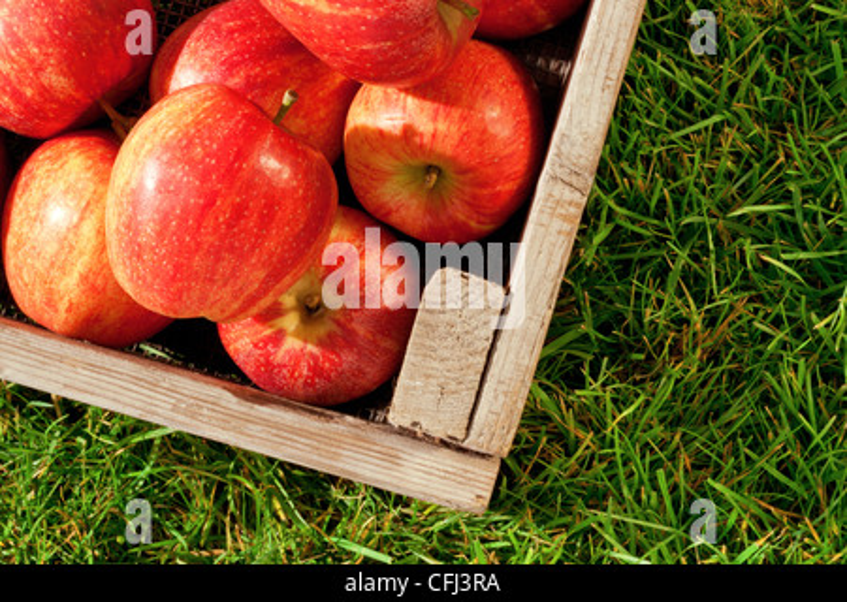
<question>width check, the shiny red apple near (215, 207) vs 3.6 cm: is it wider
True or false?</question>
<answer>True.</answer>
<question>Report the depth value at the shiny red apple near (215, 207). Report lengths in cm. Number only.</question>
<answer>41.9</answer>
